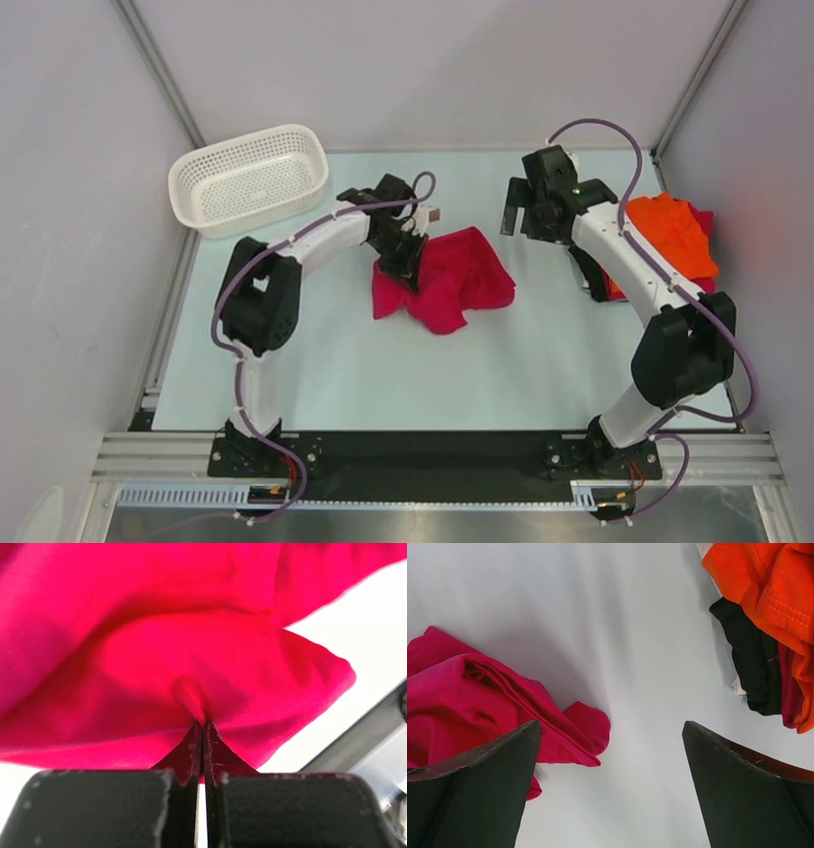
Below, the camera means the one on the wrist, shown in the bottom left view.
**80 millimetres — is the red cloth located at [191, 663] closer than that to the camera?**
No

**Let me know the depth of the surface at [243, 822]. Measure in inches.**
1.2 inches.

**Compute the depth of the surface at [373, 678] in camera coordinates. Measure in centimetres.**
Somewhere near 31.8 centimetres.

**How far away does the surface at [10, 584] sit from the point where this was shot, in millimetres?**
Close to 114 millimetres.

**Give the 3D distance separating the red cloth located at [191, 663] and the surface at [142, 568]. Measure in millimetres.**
I'd say 58 millimetres.

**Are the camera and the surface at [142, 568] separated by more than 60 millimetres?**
Yes

